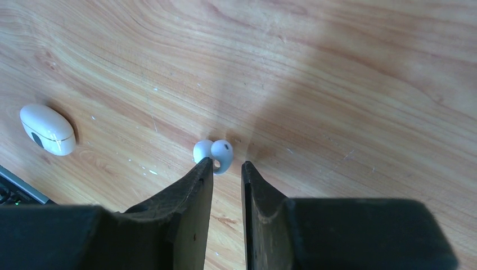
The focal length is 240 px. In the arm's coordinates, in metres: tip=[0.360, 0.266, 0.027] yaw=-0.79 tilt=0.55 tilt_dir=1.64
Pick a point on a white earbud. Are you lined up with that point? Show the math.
White earbud: at (217, 150)
Spot straight below the gripper: (226, 162)
Offset right in the picture: about -0.006 m
Offset up in the picture: about 0.007 m
Picture right, in the arm's axes = (cos(yaw), sin(yaw)) = (cos(-0.79), sin(-0.79)) = (0.704, -0.710)
Picture up, in the arm's axes = (-sin(yaw), cos(yaw)) = (0.710, 0.704)
Move = offset right * picture right + offset up * picture up = -0.006 * (0.704, -0.710) + 0.007 * (0.710, 0.704) = (0.001, 0.009) m
New position = tip + move = (0.360, 0.266) + (0.001, 0.009) = (0.361, 0.275) m
Length of the move = sqrt(0.001^2 + 0.009^2) = 0.009 m
Lined up (within 0.02 m)? 0.009 < 0.02, so yes
